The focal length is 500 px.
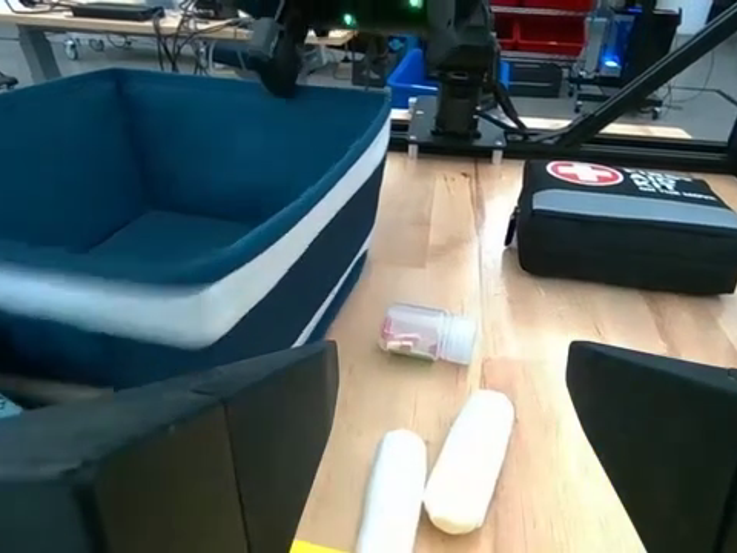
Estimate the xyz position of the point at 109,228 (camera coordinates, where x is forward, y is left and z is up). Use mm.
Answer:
(462, 229, 43)

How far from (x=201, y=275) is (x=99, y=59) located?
429.7 cm

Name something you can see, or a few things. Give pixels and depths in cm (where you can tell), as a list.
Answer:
- bin wall [272, 231]
- small packet [427, 334]: 32.5 cm

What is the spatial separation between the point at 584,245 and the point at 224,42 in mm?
1691

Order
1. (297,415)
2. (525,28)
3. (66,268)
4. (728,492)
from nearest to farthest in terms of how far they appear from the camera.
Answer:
1. (728,492)
2. (297,415)
3. (66,268)
4. (525,28)

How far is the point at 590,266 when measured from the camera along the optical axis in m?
0.393

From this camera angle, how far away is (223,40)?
174.5cm

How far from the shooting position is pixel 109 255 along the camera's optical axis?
1.446ft

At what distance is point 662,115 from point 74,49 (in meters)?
4.200

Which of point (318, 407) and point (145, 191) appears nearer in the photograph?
point (318, 407)

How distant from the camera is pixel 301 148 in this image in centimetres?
43.5

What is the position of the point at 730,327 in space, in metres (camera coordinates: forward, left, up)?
(0.354, -0.276, -0.039)

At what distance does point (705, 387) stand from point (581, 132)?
2.060ft

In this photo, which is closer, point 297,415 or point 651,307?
point 297,415

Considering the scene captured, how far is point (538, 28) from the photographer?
331.1 cm

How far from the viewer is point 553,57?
10.973ft

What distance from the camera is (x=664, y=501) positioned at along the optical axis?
70mm

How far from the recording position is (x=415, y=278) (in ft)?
1.365
